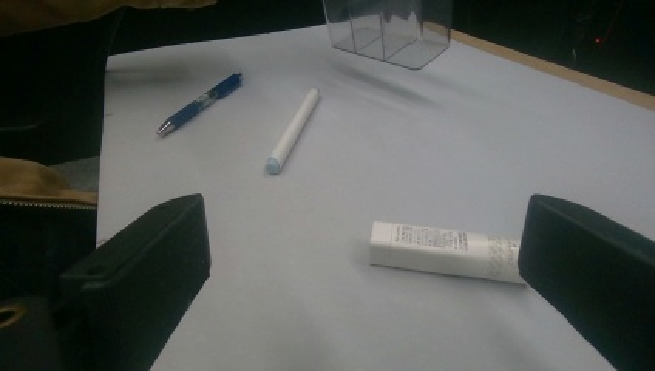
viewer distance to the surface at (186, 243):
3.0 inches
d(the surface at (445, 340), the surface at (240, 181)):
7.0 inches
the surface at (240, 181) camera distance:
10.3 inches
